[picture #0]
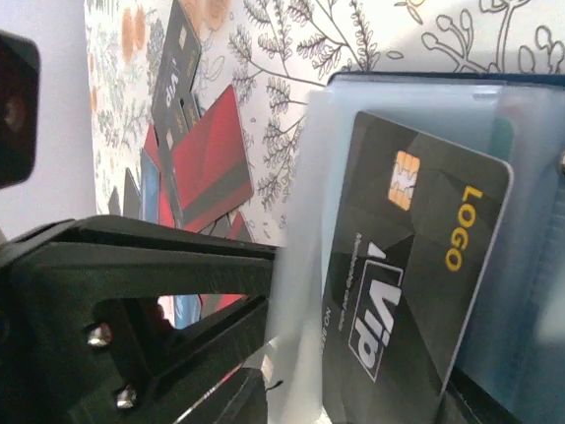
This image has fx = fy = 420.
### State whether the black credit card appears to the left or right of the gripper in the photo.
right

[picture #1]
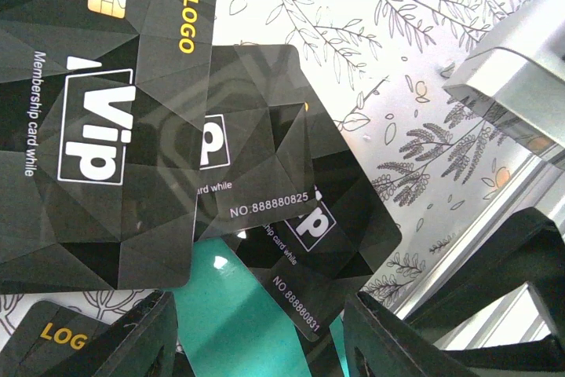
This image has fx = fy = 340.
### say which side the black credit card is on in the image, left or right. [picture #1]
left

